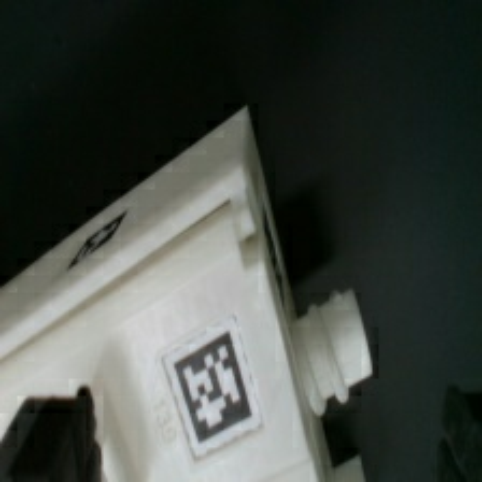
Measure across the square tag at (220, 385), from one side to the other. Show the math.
Real span ≈ 2.5 cm
Edges: (177, 399), (251, 376)
Span in pixels = √((251 - 177)² + (399 - 376)²) = 77 px
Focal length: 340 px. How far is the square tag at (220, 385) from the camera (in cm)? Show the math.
Distance from the camera = focal length · real span / span in pixels = 340 · 2.5 / 77 = 11.0 cm
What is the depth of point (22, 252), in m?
0.167
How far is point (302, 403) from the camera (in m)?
0.118
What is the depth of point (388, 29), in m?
0.140
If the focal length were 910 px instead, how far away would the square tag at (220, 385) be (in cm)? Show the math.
Distance from the camera = focal length · real span / span in pixels = 910 · 2.5 / 77 = 29.5 cm
